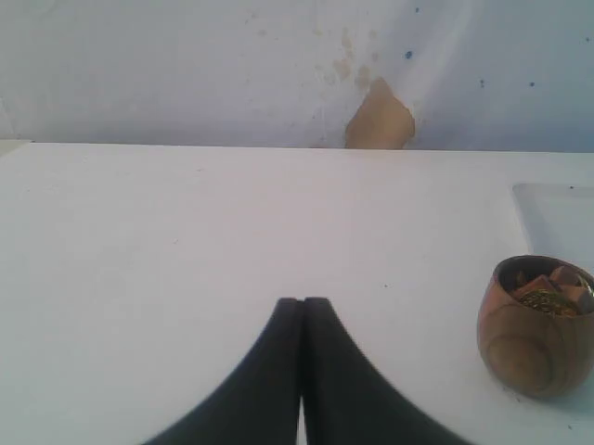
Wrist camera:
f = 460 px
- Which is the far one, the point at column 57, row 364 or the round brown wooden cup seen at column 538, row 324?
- the point at column 57, row 364
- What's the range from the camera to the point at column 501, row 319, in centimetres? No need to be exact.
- about 30 cm
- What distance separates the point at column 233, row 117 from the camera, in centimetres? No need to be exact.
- about 76 cm
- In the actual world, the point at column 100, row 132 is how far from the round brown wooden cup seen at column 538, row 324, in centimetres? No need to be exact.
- about 74 cm
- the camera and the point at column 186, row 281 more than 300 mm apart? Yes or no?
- yes
